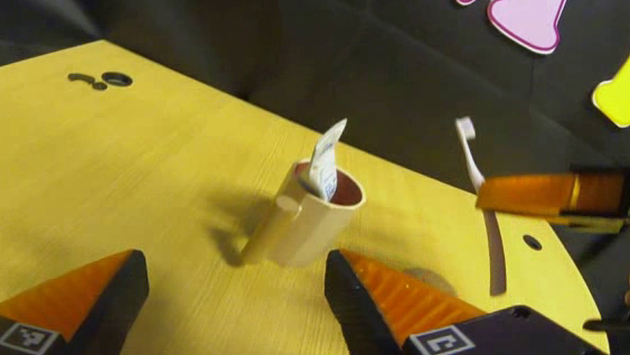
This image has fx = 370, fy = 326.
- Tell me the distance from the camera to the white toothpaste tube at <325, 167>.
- roughly 0.309 meters
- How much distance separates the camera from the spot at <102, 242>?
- roughly 0.267 meters
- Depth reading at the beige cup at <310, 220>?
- roughly 0.312 meters
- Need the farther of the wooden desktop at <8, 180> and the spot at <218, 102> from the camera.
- the spot at <218, 102>
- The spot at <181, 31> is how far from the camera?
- roughly 0.533 meters
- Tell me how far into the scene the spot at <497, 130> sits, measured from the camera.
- roughly 0.581 meters
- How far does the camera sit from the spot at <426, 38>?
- roughly 0.485 meters
